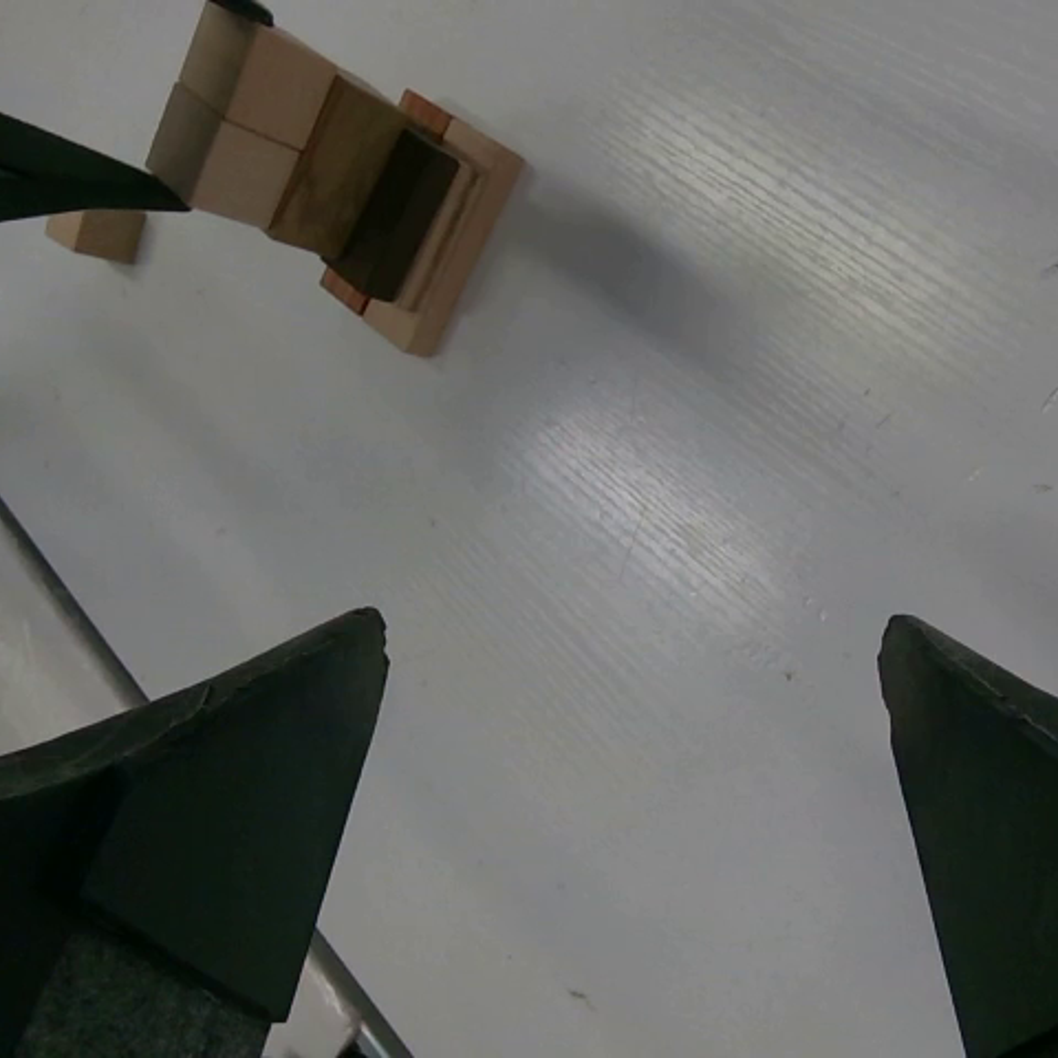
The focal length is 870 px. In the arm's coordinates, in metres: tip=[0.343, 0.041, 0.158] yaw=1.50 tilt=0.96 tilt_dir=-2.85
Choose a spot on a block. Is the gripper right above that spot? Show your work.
Block: at (98, 232)
Spot straight below the gripper: (857, 580)
Offset right in the image: about -0.381 m
Offset up in the image: about 0.167 m
Image right, in the arm's axes = (cos(yaw), sin(yaw)) = (cos(1.50), sin(1.50)) = (0.071, 0.997)
Image up, in the arm's axes = (-sin(yaw), cos(yaw)) = (-0.997, 0.071)
Move = offset right * image right + offset up * image up = -0.381 * (0.071, 0.997) + 0.167 * (-0.997, 0.071) = (-0.194, -0.368) m
New position = tip + move = (0.343, 0.041) + (-0.194, -0.368) = (0.149, -0.327) m
Distance to move = sqrt((-0.194)^2 + (-0.368)^2) = 0.416 m
Lined up (within 0.02 m)? 0.416 >= 0.02, so no
